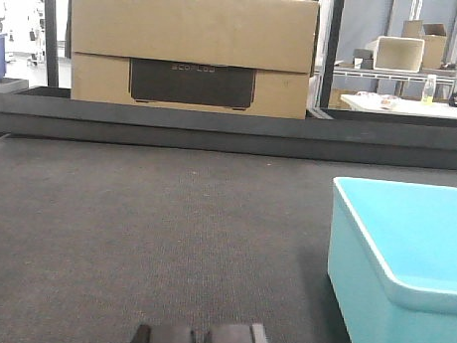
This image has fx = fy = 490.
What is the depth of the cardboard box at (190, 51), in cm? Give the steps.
Actual span ≈ 46.8 cm
Opposite edges: (72, 44), (313, 60)
Span in pixels = √((313 - 72)² + (60 - 44)²) = 242 px
Depth = focal length × actual span / span in pixels = 490 × 46.8 / 242 = 94.8 cm
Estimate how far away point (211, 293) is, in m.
0.461
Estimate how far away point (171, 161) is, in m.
0.896
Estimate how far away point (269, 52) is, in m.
0.951
